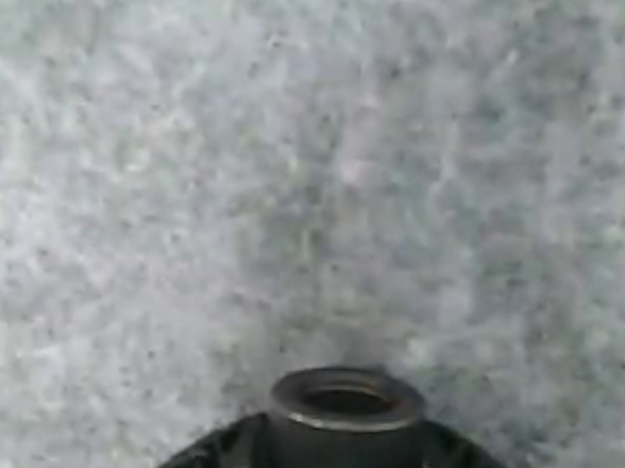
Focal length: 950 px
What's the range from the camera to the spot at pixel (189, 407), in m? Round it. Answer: 0.13 m from the camera.
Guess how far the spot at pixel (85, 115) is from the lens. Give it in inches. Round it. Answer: It's 5 in away.
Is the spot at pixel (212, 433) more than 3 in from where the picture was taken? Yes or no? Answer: Yes.
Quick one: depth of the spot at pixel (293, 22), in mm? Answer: Estimated at 118 mm.
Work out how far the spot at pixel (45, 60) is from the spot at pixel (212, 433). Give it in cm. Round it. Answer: 5 cm
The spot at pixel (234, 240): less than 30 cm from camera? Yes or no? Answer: Yes.
